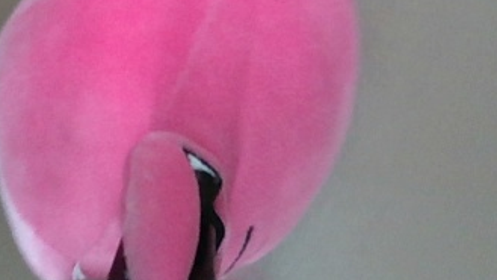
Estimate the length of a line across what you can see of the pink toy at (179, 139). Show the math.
True span ≈ 11.4 cm
Endpoints: (5, 27), (300, 217)
Span in the image = sqrt((300 - 5)^2 + (217 - 27)^2) = 351 px
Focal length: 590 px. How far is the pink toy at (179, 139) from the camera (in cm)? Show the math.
Depth = focal length * true span / span in the image = 590 * 11.4 / 351 = 19.2 cm
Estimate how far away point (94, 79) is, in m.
0.167
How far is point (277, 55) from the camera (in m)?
0.195
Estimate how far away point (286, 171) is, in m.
0.188
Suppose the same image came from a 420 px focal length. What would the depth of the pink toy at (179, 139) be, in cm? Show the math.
Depth = focal length * true span / span in the image = 420 * 11.4 / 351 = 13.6 cm
